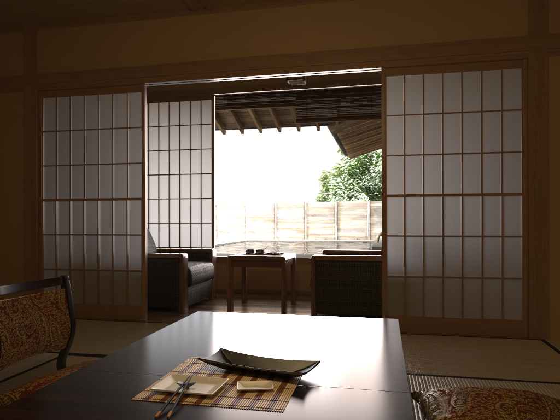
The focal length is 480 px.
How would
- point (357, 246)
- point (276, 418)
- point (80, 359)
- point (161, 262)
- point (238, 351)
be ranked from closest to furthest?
point (276, 418) < point (238, 351) < point (80, 359) < point (161, 262) < point (357, 246)

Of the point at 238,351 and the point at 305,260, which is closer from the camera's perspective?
the point at 238,351

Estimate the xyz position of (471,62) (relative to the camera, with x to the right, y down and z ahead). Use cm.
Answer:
(136, -112, 345)

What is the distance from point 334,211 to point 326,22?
26.0 feet

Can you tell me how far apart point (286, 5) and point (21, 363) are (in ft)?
9.97

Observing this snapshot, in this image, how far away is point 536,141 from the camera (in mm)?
3329

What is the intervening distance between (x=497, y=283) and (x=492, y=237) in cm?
62

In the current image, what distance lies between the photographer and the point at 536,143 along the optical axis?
3329 mm

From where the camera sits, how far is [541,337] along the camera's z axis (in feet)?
10.9

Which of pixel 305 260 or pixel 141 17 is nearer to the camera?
pixel 141 17

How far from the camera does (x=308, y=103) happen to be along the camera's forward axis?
5.43m

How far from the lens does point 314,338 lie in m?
1.90

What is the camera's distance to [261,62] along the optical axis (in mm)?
3727

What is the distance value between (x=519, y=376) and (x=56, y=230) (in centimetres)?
362

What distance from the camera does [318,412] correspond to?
117 centimetres

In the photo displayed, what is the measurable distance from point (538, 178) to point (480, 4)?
1287 millimetres

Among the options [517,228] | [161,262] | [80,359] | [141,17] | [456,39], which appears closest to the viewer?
[80,359]

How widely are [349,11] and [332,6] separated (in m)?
0.14

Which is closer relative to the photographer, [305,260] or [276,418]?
[276,418]

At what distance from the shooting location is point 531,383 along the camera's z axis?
7.95ft

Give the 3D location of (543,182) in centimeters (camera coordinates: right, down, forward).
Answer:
(181, -25, 332)

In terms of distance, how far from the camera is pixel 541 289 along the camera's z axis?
10.9 feet

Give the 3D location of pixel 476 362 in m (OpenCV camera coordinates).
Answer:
(1.13, 0.82, 2.79)
